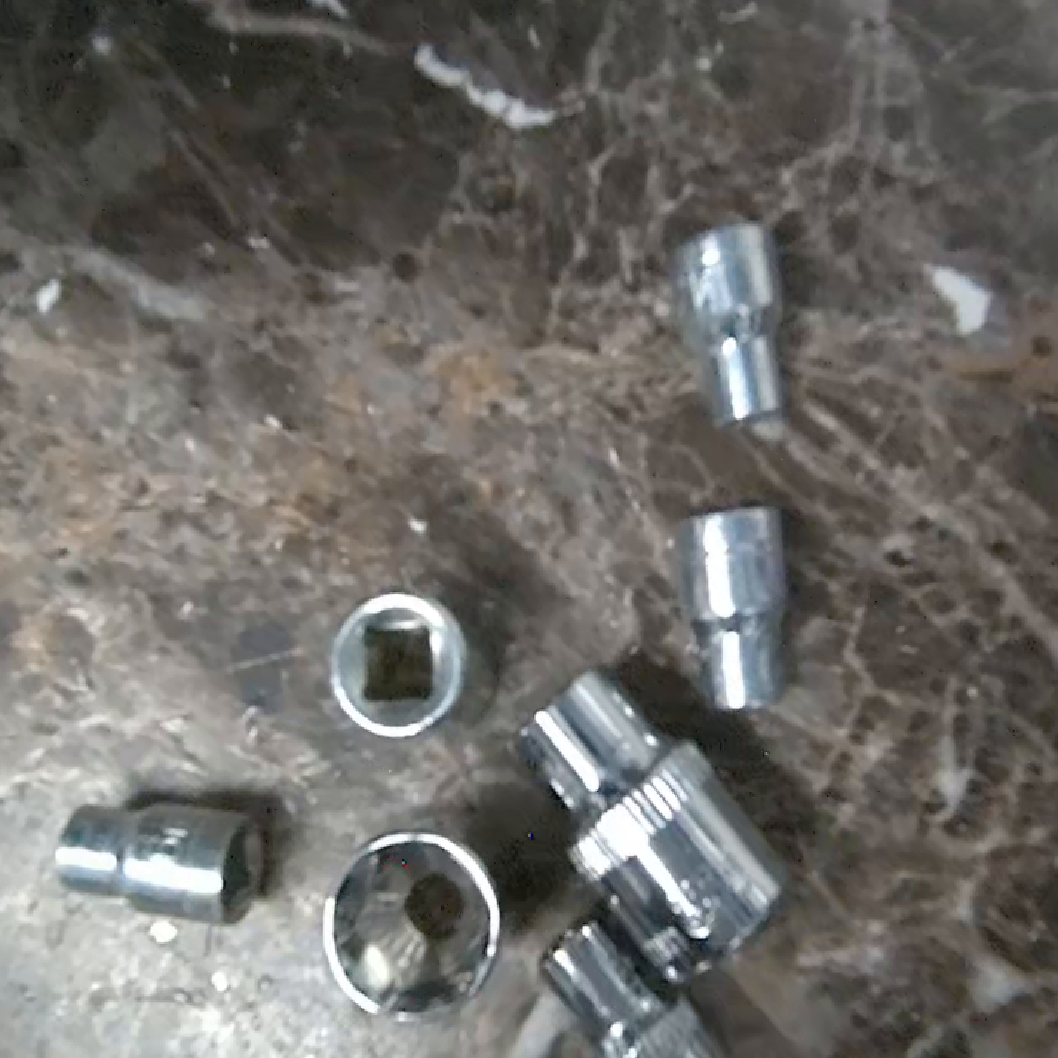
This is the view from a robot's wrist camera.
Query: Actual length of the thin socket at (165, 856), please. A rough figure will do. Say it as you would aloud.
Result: Two centimetres.
